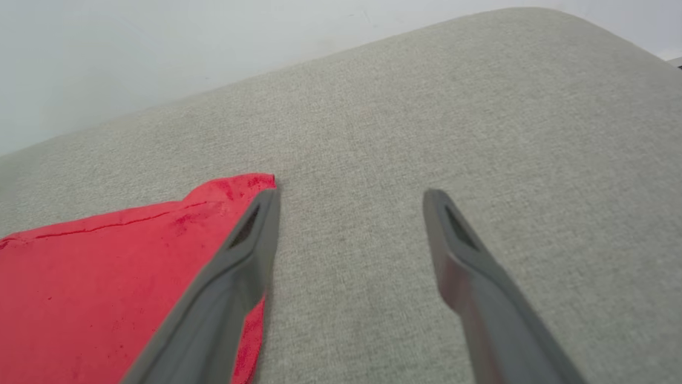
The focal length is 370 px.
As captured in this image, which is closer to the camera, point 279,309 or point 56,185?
point 279,309

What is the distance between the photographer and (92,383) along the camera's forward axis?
0.560 feet

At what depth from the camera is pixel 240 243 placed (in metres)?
0.087

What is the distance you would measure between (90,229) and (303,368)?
184mm

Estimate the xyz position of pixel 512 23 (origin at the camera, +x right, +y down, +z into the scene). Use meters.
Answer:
(0.169, -0.167, 0.347)

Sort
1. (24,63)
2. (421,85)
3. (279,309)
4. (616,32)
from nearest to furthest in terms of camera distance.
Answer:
(279,309), (421,85), (24,63), (616,32)

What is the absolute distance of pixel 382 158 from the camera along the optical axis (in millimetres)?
234

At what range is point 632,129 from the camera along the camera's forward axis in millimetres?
213

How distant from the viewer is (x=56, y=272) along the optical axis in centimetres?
22.5

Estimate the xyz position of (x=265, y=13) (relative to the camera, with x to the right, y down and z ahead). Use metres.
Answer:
(-0.112, -0.264, 0.526)

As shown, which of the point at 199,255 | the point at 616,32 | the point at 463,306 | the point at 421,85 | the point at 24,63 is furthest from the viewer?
the point at 616,32

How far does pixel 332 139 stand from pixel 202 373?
210 mm

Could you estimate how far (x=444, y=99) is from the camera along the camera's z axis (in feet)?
0.873

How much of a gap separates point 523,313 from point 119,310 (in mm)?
203

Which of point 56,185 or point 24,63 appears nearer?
point 56,185

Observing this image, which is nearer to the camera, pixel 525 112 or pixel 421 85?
pixel 525 112

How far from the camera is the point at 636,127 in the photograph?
214 mm

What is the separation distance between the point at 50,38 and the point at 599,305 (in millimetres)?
696

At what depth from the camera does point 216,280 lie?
7.6 cm

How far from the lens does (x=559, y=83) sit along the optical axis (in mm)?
257

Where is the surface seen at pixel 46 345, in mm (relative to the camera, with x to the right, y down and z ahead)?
(-156, 81, 190)

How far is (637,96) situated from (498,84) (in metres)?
0.090

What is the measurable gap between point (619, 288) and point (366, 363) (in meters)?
0.114
